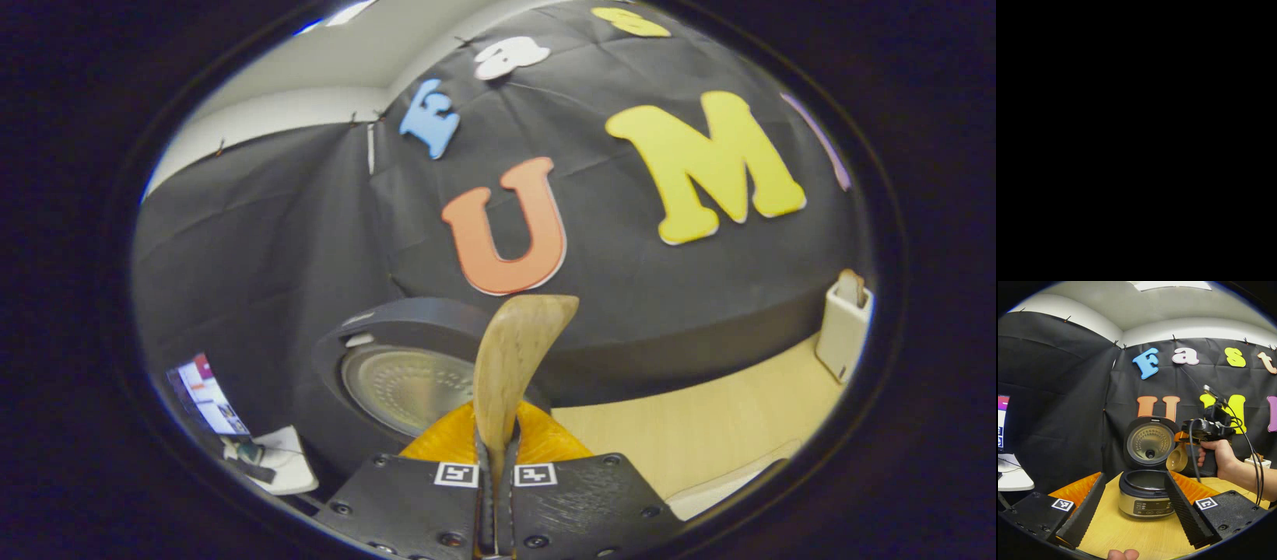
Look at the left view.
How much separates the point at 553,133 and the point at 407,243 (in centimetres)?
55.8

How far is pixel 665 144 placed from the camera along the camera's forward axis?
0.301 meters

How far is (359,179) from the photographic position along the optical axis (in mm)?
747

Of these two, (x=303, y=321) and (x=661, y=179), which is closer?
(x=661, y=179)

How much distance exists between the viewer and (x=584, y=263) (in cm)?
49.3

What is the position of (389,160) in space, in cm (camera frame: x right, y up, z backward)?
(-38.1, 59.9, -74.8)

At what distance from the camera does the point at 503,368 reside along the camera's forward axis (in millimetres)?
91

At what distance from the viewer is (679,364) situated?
433 mm

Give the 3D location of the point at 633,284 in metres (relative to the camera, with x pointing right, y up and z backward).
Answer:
(0.271, 0.043, -0.446)

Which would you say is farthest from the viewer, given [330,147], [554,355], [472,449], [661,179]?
[330,147]

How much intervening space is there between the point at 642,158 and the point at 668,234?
17.0cm

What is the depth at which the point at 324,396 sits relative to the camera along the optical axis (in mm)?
659

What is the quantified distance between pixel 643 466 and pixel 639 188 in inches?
22.15

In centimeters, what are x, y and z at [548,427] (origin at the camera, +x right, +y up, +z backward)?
(2.5, -6.3, -10.1)

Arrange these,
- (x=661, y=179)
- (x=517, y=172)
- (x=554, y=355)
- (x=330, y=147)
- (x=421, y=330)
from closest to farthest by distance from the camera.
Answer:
(x=421, y=330)
(x=661, y=179)
(x=517, y=172)
(x=554, y=355)
(x=330, y=147)

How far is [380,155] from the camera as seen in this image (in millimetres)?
768

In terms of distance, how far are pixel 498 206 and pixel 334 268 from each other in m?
0.555

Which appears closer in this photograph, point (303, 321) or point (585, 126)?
point (585, 126)

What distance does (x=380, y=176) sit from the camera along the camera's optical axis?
76.8 cm

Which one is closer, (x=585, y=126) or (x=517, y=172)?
(x=585, y=126)

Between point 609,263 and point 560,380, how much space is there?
1.181 feet

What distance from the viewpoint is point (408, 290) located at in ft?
2.642

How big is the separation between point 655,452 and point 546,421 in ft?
1.306
